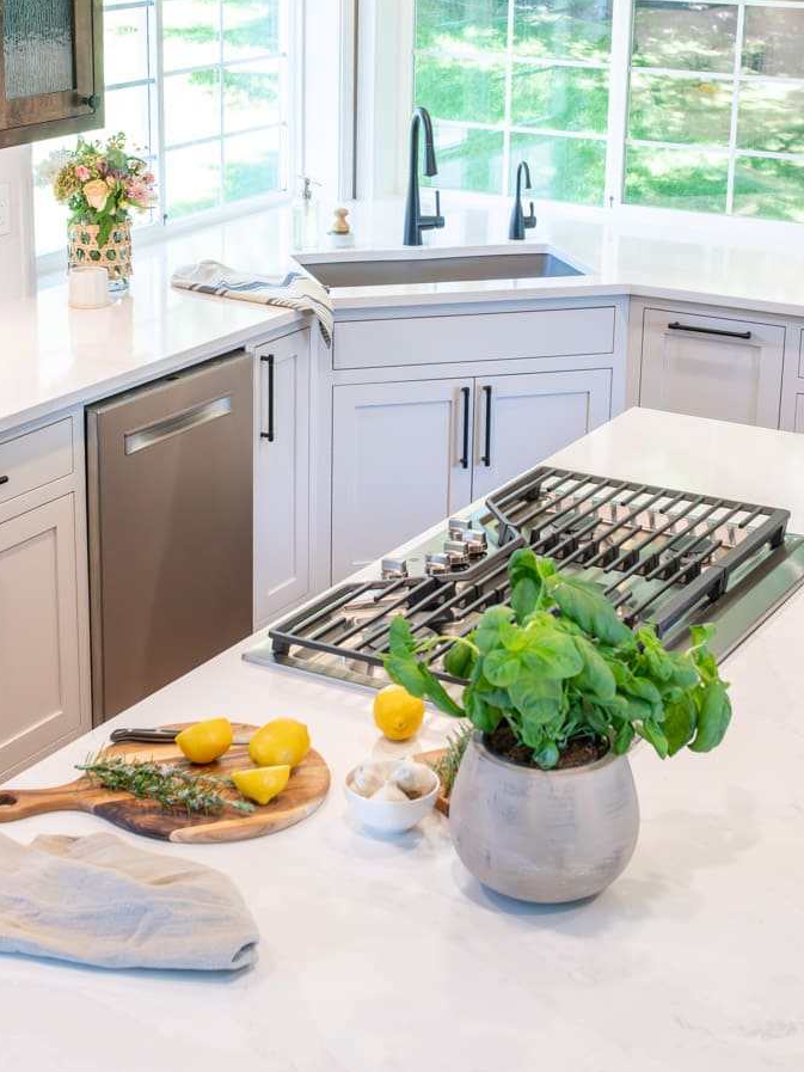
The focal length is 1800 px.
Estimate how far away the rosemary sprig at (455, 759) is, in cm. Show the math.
Opposite edges: (469, 725), (443, 795)
Actual size ≈ 8.1 cm
Size in pixels = √((469 − 443)² + (795 − 725)²) = 75 px
Depth = focal length × actual size ÷ size in pixels = 1800 × 8.1 ÷ 75 = 194.4 cm
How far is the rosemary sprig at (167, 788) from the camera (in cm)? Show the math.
Opposite edges: (81, 772), (253, 804)
Actual size ≈ 19.2 cm
Size in pixels = √((253 − 81)² + (804 − 772)²) = 175 px
Depth = focal length × actual size ÷ size in pixels = 1800 × 19.2 ÷ 175 = 197.5 cm
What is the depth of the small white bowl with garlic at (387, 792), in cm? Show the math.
Opposite edges: (344, 789), (441, 789)
Actual size ≈ 10.5 cm
Size in pixels = 441 − 344 = 97 px
Depth = focal length × actual size ÷ size in pixels = 1800 × 10.5 ÷ 97 = 194.8 cm
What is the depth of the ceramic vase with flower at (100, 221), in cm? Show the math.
Opposite edges: (85, 137), (124, 289)
Actual size ≈ 35.7 cm
Size in pixels = √((124 − 85)² + (289 − 137)²) = 157 px
Depth = focal length × actual size ÷ size in pixels = 1800 × 35.7 ÷ 157 = 409.3 cm
